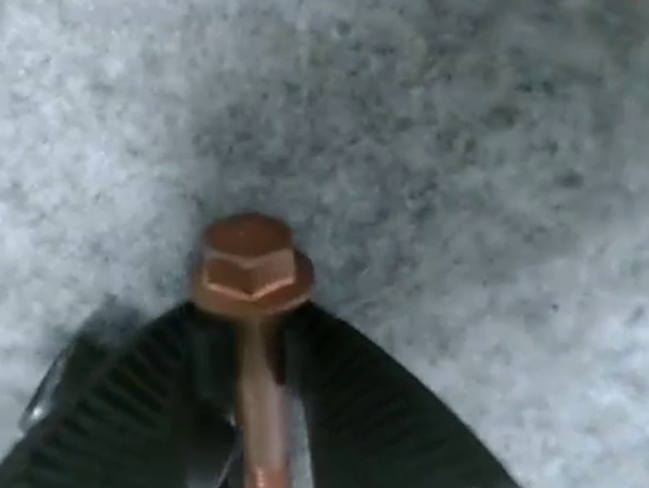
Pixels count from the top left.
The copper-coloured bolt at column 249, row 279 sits 106mm from the camera.
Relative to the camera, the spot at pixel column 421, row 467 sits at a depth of 85mm.
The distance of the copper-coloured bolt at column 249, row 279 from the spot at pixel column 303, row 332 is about 13mm.
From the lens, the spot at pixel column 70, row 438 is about 86mm away.
